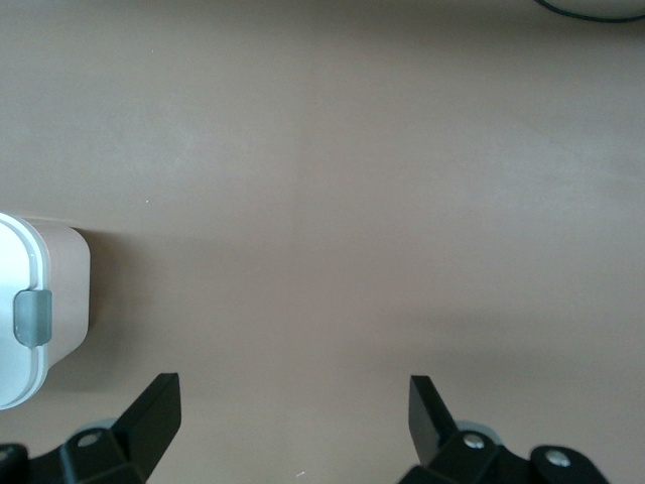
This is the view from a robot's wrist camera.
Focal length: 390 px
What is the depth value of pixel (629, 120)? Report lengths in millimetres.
590
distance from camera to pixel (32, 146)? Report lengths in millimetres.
580
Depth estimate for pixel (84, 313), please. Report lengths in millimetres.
577
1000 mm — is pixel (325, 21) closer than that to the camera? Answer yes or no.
Yes.
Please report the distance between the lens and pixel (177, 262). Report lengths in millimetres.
597
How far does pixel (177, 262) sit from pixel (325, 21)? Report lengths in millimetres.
423
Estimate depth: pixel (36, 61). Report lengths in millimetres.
570
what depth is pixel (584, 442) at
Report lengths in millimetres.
625
